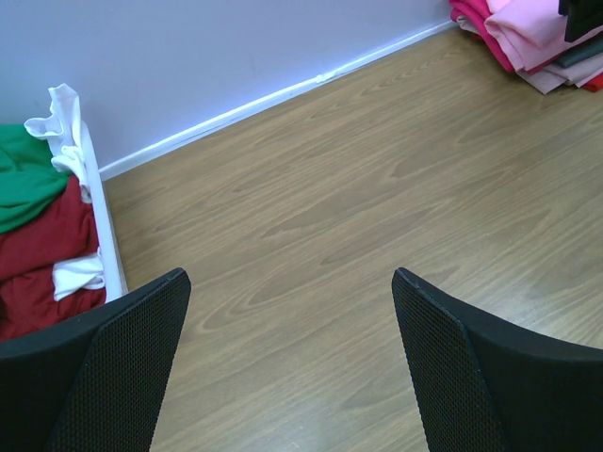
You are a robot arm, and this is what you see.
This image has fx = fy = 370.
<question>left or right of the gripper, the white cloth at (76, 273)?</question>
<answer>left</answer>
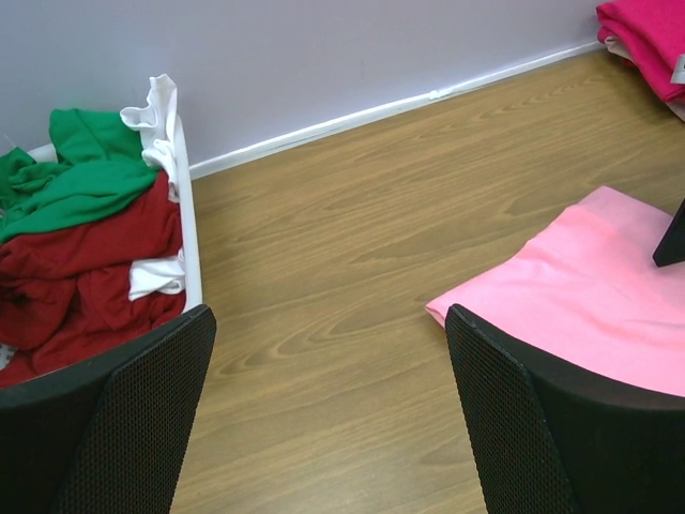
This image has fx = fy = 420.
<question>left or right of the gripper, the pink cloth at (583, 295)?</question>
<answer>right</answer>
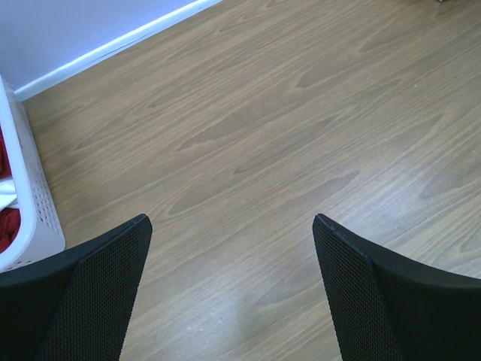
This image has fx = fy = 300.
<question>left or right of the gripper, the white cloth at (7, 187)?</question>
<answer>left</answer>
